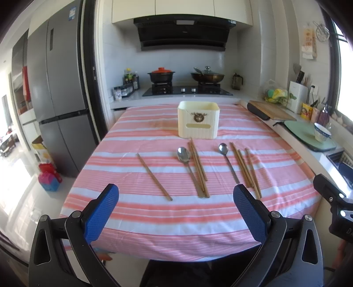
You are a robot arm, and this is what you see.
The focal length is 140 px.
Query: Camera-wise, the single chopstick at <153, 177> or the cream utensil box at <198, 120>, which is closer? Answer in a sentence.
Result: I'd say the single chopstick.
Query: how wide the cream utensil box at <198, 120> is? Tell me briefly.
Result: About 0.157 m, judging by the image.
